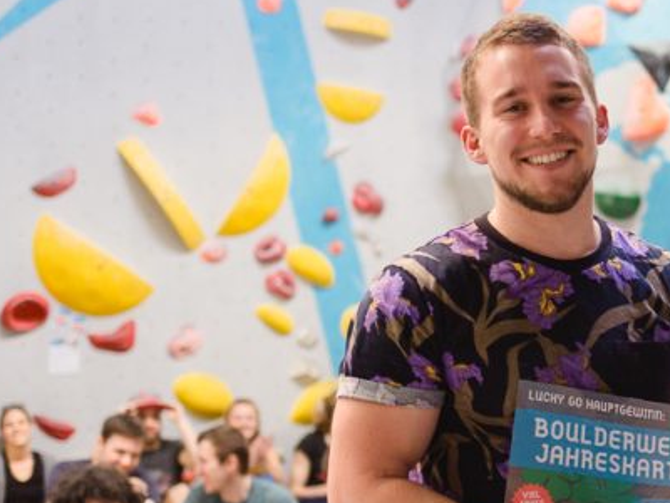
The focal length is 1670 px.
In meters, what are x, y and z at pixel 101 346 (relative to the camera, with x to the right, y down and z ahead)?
(-1.03, 0.43, 7.65)

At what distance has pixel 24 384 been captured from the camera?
7542 millimetres

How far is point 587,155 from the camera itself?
1.88 meters

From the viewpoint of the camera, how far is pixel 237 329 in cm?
784

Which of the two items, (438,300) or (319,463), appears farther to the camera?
(319,463)

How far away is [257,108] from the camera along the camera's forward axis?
786 centimetres

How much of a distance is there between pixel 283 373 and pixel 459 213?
1179 mm

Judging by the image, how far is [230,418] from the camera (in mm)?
7240

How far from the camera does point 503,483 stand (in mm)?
1858

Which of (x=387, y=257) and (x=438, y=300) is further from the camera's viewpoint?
(x=387, y=257)

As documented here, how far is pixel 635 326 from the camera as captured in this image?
189 centimetres

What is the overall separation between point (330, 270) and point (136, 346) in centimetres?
97

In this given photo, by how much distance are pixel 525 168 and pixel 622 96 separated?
17.6 ft

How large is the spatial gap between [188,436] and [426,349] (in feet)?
19.3

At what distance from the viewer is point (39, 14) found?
753 centimetres

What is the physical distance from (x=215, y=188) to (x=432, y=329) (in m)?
5.99

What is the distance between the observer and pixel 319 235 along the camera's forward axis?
26.2 ft

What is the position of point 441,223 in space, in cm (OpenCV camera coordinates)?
(52, -13, 813)

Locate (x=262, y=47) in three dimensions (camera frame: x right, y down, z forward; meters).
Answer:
(-0.33, -0.94, 7.89)

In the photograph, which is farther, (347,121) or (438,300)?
(347,121)

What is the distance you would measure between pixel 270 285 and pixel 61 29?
4.82ft
